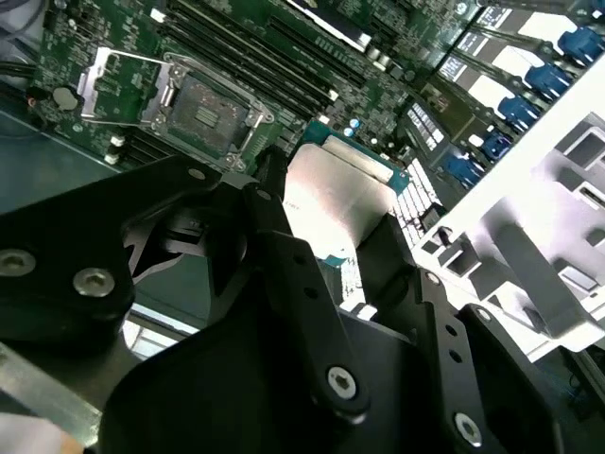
### Estimate how far from the lens the socket @ (203, 108) is. Measure in cm. Digits only.
32.7

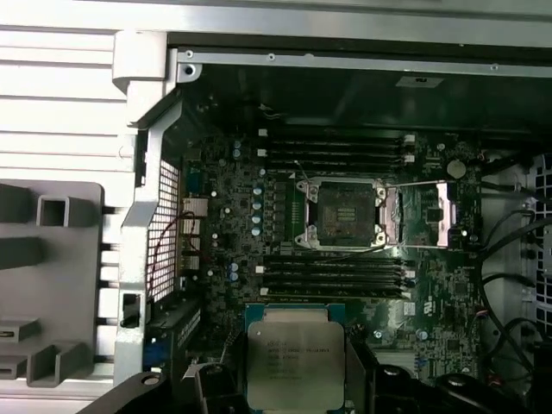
### Estimate how far from the lens the spot at (78, 223) is. Measure in cm. Digits only.
34.0

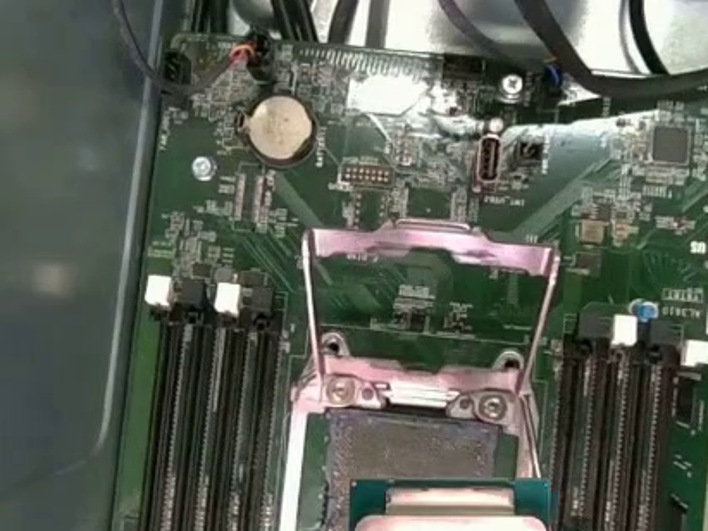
### Estimate how far from the lens the open socket @ (416, 450) is. Measure in cm. Digits only.
20.7

